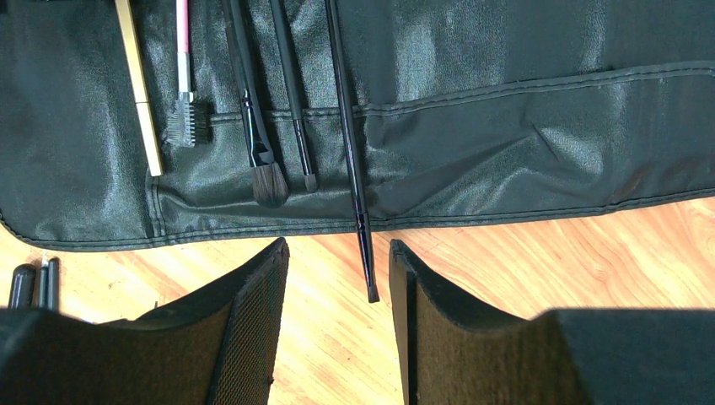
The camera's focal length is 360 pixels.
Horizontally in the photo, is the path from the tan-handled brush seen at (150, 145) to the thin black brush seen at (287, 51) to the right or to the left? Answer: right
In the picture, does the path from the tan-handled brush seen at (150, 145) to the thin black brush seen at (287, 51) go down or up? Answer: up
